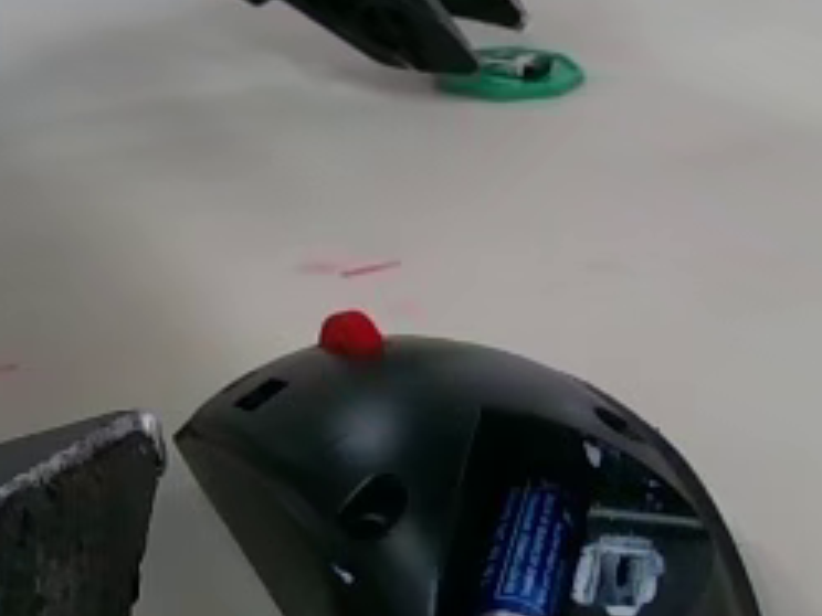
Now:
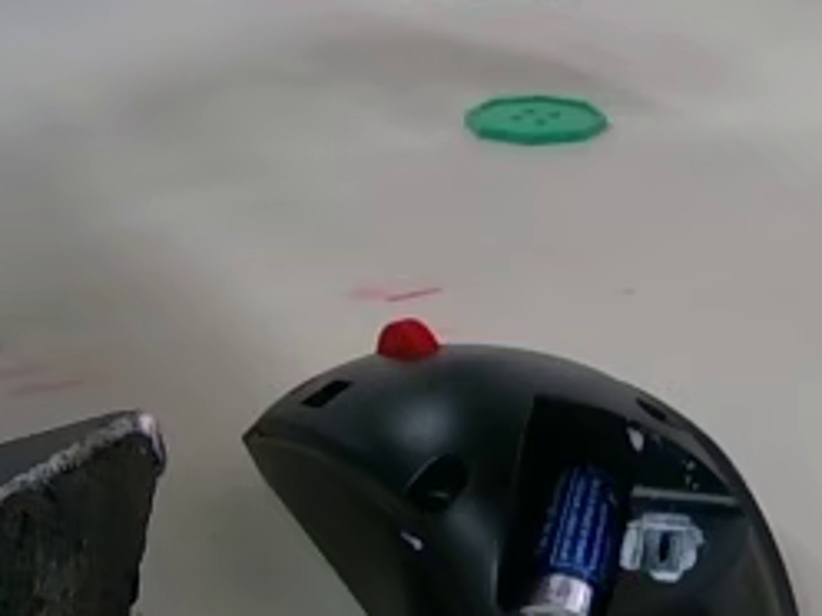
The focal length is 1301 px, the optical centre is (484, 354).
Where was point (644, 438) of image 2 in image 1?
[602, 454]
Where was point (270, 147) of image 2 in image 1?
[226, 104]
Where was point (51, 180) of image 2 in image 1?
out of view
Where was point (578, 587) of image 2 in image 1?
out of view
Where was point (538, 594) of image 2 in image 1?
out of view
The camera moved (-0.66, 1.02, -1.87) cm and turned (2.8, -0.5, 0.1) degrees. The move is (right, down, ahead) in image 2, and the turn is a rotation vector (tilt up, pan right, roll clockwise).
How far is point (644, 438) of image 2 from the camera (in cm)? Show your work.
In image 1: (602, 454)
Lens distortion: small
Without the rotation = (602, 454) rotated by (-2.8, 0.5, -0.1) degrees = (614, 518)
Shift in y = 518 − 438 = 80 px
Pixels from centre = 518 − 354 = 164 px
Depth = (focal length × move down − pixels from centre × move ahead) ÷ shift = (1301 × 1.02 − 164 × (-1.87)) ÷ 80 = (1327.02 − (-306.68)) ÷ 80 = 1633.7 ÷ 80 = 20.4 cm
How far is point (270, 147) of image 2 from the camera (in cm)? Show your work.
In image 1: (226, 104)
Lens distortion: small
Without the rotation = (226, 104) rotated by (-2.8, 0.5, -0.1) degrees = (239, 170)
Shift in x = 239 − 270 = -31 px
Pixels from centre = 239 − 484 = -245 px
Depth = (focal length × move right − pixels from centre × move ahead) ÷ shift = (1301 × (-0.66) − (-245) × (-1.87)) ÷ (-31) = (-858.66 − 458.15) ÷ (-31) = -1316.81 ÷ (-31) = 42.5 cm
